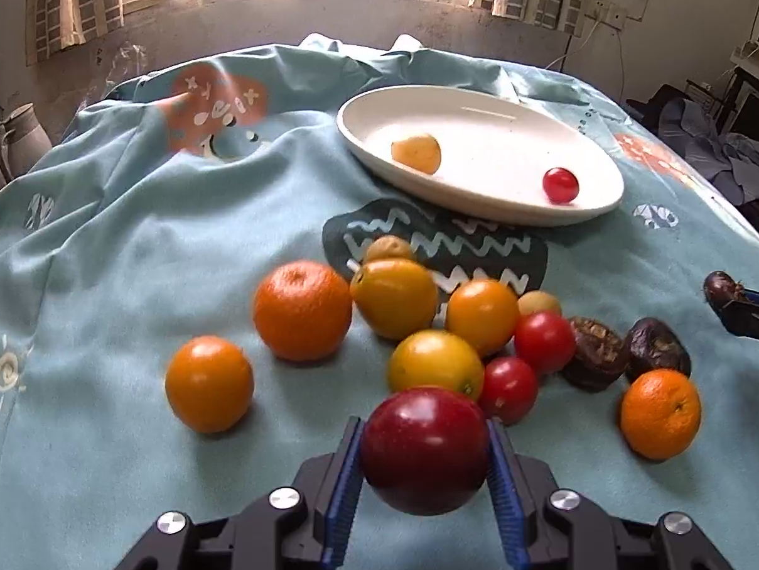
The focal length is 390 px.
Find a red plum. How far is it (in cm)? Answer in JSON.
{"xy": [423, 447], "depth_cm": 9.3}
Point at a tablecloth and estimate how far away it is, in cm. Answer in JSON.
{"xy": [108, 256], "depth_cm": 18.1}
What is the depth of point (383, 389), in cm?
17.2
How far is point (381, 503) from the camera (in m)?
0.139
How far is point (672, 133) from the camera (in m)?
0.923
